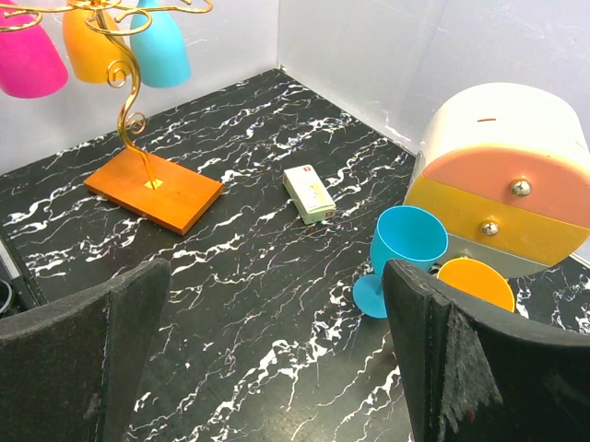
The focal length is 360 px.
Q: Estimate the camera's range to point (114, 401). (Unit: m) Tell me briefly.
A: That's 0.099 m.
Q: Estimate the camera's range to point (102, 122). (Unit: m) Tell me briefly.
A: That's 0.758 m.
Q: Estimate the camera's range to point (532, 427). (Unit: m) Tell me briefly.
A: That's 0.066 m.
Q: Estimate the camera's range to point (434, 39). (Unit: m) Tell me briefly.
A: That's 0.665 m.
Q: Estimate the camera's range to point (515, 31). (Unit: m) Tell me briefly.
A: That's 0.570 m.
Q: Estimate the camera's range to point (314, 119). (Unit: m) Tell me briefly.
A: That's 0.834 m.
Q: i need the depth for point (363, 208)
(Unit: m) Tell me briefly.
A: Point (363, 208) sits about 0.669 m away.
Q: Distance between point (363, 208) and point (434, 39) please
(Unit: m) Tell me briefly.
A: That's roughly 0.340 m.
